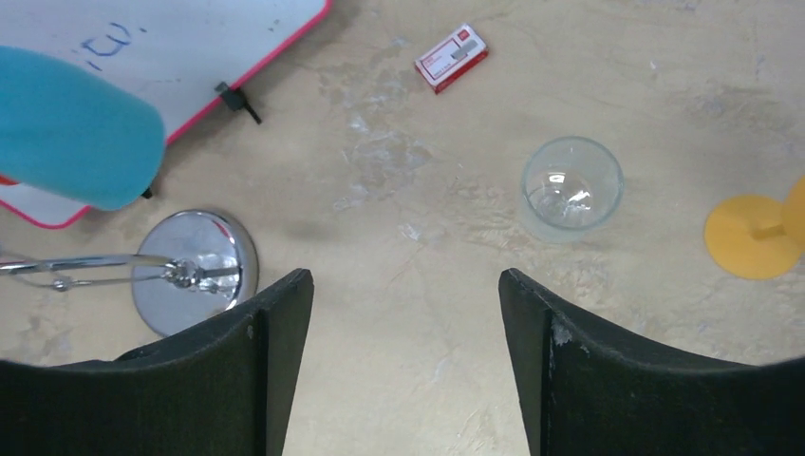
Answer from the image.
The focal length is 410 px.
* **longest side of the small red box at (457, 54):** 7cm
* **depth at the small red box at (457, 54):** 42cm
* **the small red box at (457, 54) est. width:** 4cm
